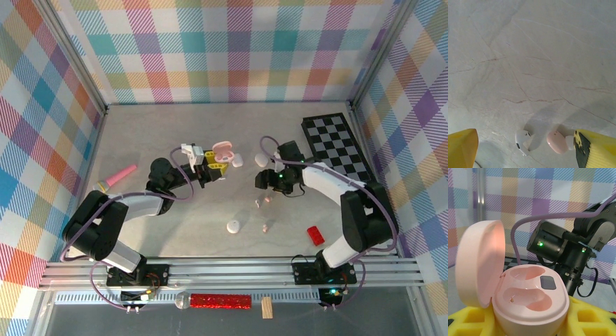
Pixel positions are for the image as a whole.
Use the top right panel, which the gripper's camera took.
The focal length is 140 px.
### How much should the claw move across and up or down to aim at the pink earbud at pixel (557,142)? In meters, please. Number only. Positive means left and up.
-0.030, -0.031

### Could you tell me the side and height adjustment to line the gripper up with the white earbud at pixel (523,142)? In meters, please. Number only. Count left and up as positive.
+0.002, -0.048

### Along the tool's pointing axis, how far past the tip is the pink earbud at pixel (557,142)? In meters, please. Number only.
0.022

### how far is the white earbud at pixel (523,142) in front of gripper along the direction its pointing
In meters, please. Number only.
0.037

